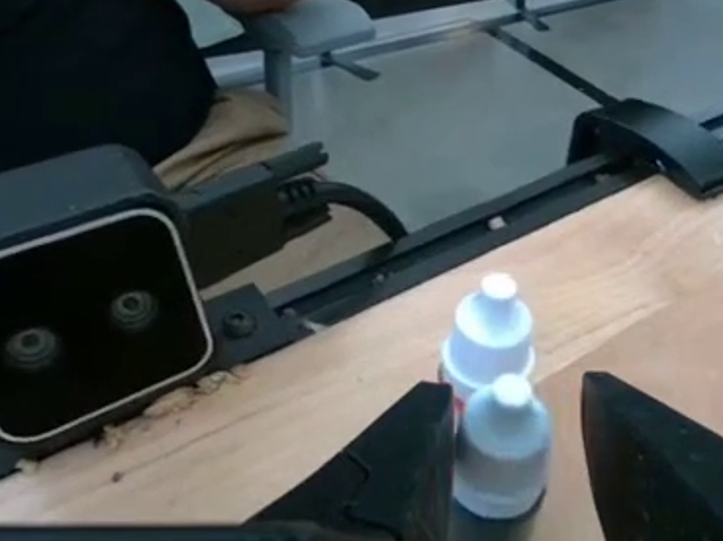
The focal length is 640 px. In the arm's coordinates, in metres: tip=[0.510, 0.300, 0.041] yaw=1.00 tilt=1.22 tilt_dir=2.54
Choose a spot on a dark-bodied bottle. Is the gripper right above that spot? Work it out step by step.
Dark-bodied bottle: at (498, 500)
Where the gripper would land: (519, 393)
Error right in the image ≈ -0.002 m
Error up in the image ≈ -0.013 m
Image right, in the arm's axes = (cos(yaw), sin(yaw)) = (cos(1.00), sin(1.00)) = (0.540, 0.841)
Image up, in the arm's axes = (-sin(yaw), cos(yaw)) = (-0.841, 0.540)
Move = error right * image right + error up * image up = -0.002 * (0.540, 0.841) + (-0.013) * (-0.841, 0.540) = (0.010, -0.009) m
Target = tip + move = (0.510, 0.300) + (0.010, -0.009) = (0.520, 0.291) m
Length of the move = sqrt(0.010^2 + (-0.009)^2) = 0.013 m
Lined up (within 0.02 m)? 0.013 < 0.02, so yes
